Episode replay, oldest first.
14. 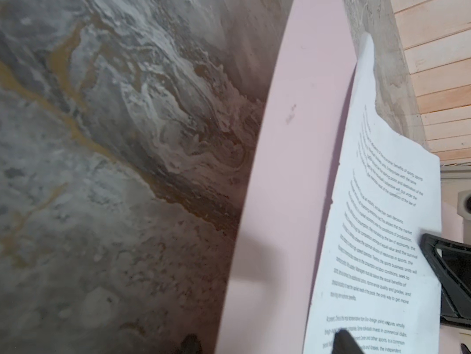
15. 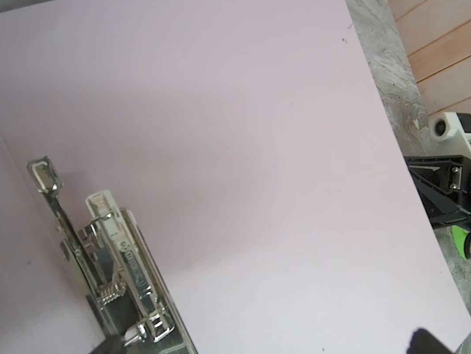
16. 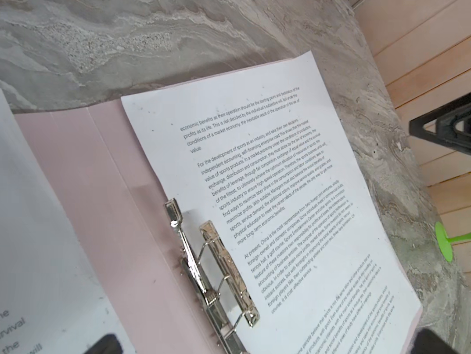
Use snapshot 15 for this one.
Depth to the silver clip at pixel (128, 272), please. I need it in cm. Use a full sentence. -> The silver clip at pixel (128, 272) is at a depth of 13.8 cm.
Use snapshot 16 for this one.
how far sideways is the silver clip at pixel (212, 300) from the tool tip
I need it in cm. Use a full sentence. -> Lining my fingers up with the silver clip at pixel (212, 300) takes a sideways move of 3.3 cm to the left.
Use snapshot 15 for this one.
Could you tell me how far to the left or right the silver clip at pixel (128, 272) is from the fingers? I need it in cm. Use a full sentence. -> Measured left/right from the fingertips, the silver clip at pixel (128, 272) sits 6.3 cm to the left.
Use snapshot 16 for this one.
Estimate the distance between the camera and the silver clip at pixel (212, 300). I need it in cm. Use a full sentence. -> Looking through the camera, the silver clip at pixel (212, 300) is about 18.8 cm away.
